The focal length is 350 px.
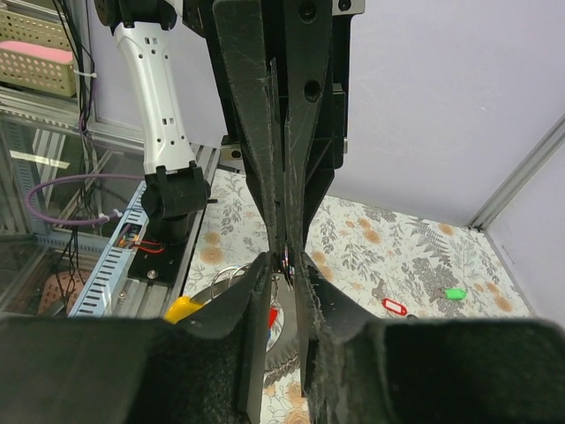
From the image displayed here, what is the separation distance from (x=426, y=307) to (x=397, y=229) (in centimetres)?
21.1

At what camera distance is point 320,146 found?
0.190 m

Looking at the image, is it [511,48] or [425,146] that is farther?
[425,146]

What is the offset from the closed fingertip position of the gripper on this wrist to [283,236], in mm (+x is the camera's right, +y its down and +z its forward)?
(0, -9, 8)

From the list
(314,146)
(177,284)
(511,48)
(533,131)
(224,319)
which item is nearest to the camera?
(224,319)

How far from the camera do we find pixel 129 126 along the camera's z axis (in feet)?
2.553

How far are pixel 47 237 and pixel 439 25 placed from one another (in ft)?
3.611

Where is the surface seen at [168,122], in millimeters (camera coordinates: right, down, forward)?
(-161, -128, 472)

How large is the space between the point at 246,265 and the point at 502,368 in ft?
1.882

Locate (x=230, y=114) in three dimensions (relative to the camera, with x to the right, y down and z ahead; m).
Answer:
(-0.031, -0.058, 0.198)

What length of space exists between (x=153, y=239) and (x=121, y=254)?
0.053m

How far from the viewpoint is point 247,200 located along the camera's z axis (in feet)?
2.362

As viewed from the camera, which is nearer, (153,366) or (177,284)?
(153,366)

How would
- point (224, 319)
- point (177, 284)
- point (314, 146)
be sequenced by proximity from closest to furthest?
1. point (224, 319)
2. point (314, 146)
3. point (177, 284)

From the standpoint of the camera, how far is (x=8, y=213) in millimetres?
849

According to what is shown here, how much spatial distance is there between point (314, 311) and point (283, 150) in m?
0.092

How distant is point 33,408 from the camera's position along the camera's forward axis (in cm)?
3.0

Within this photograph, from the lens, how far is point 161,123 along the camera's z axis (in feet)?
1.530

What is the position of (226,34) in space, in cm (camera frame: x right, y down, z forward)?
(-2.6, -8.0, 15.1)

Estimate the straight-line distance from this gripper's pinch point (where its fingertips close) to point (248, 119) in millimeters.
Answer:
65

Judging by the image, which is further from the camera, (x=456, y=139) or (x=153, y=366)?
(x=456, y=139)

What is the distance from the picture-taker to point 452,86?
71.2 centimetres

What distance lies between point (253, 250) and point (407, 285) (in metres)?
0.308

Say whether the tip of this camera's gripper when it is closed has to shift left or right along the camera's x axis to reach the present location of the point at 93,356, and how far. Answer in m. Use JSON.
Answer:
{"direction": "left", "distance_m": 0.017}

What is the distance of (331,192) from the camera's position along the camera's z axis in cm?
89.9

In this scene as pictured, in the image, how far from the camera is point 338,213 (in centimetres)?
77.9

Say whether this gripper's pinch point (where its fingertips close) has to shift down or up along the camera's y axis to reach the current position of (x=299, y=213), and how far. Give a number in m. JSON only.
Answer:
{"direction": "up", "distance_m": 0.020}
